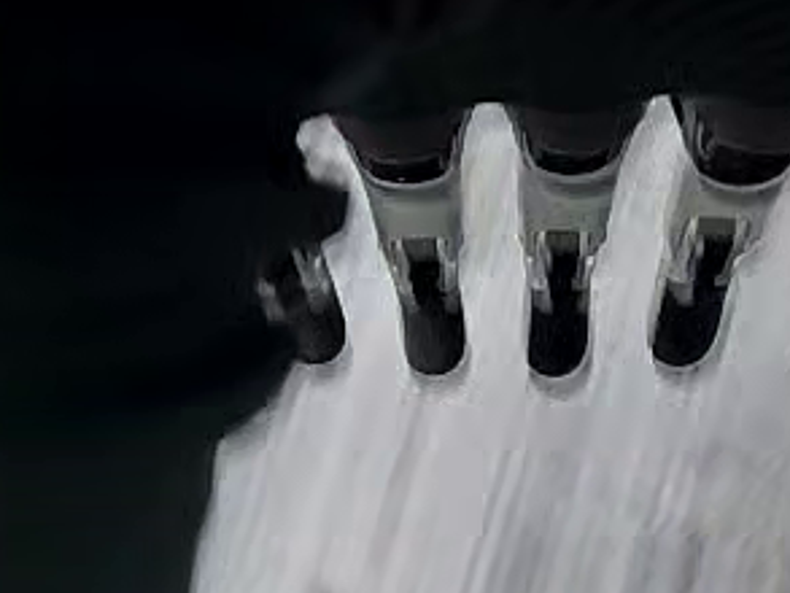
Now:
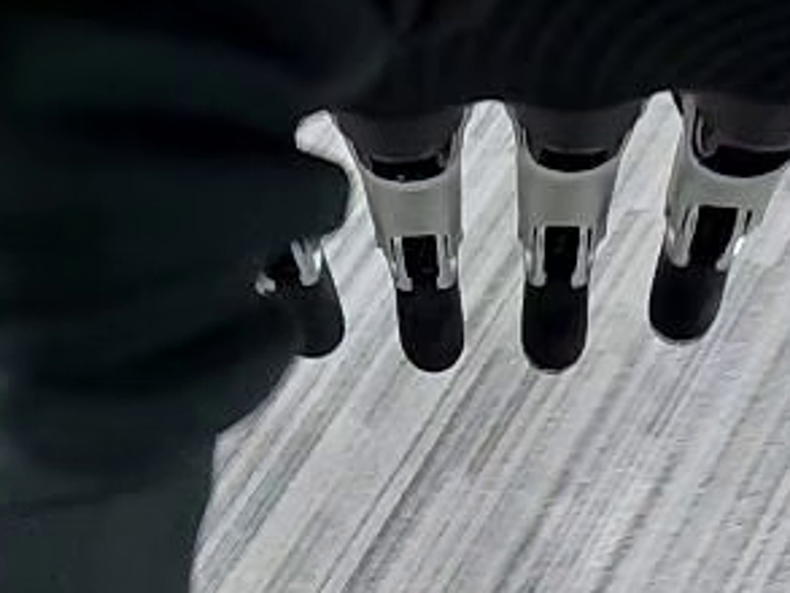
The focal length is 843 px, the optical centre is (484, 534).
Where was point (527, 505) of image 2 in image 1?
hidden
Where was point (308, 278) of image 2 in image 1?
on the gripper
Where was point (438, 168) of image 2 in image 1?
on the gripper
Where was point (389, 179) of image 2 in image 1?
on the gripper
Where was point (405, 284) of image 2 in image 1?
on the gripper
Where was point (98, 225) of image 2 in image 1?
on the gripper
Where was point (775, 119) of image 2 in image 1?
on the gripper
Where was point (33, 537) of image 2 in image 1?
on the gripper
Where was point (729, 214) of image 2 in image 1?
on the gripper
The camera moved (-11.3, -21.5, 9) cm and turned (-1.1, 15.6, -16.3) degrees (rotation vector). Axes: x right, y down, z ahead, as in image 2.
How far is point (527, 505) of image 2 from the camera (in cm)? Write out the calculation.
Same point in image 1: hidden, so can't triangulate
Depth by eye: about 65.9 cm
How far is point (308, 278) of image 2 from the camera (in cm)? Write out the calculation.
Same point in image 1: it moves with the camera, so can't triangulate
Depth by eye: about 14.7 cm
